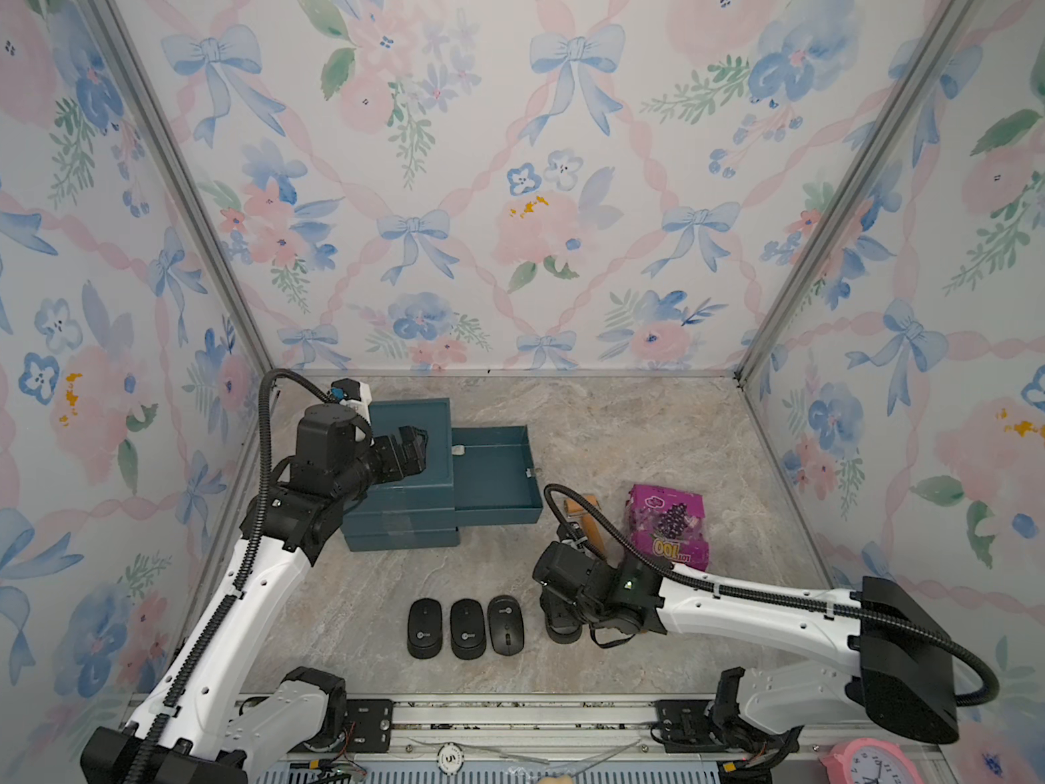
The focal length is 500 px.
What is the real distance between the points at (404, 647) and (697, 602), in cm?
50.5
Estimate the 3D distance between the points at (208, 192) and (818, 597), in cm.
110.7
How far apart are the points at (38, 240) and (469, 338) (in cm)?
78.7
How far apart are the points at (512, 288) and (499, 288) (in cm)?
2.9
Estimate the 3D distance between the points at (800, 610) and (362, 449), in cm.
51.0
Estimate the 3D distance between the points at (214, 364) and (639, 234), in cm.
91.3
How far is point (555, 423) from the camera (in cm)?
114.6
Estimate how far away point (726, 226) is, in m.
0.982
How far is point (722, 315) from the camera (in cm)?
114.5
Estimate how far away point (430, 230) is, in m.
0.994
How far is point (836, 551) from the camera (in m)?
0.964
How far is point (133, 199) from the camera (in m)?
0.792
